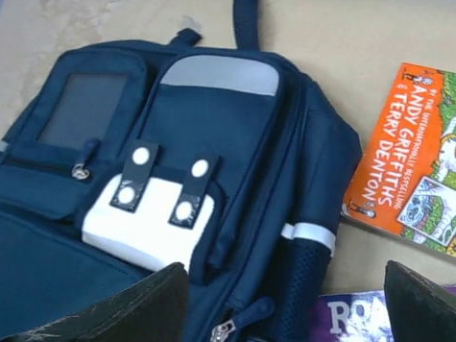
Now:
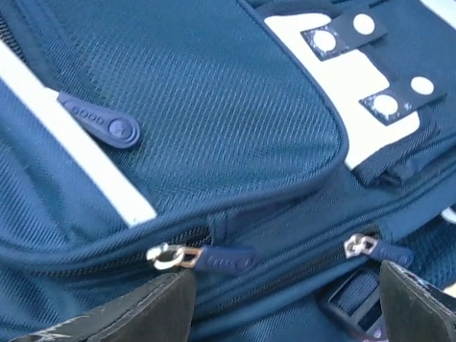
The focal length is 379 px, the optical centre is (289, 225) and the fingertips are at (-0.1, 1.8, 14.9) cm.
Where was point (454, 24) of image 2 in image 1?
[201, 82]
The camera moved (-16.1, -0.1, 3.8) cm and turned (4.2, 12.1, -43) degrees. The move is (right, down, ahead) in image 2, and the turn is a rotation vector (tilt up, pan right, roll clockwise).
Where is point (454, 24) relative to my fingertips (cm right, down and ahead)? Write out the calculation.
In image 1: (201, 82)
Lens distortion: small
With the camera's turn undone = (201, 82) rotated by (-4.2, -12.1, 43) degrees = (240, 56)
Parallax in x = 240 − 454 = -214 px
Pixels from centre = 240 − 289 = -49 px
Depth = (focal length × move right − pixels from centre × move ahead) / parallax = (379 × (-16.1) − (-49) × 3.8) / (-214) = (-6101.9 − (-186.2)) / (-214) = -5915.7 / (-214) = 27.6 cm
Right of the camera ≈ 12.2 cm
Down from the camera ≈ -14.8 cm
Offset = (right, down, depth) − fingertips = (12.2, -14.8, 27.6) − (-0.1, 1.8, 14.9) = (12.3, -16.6, 12.7) cm
Between the fingers? no
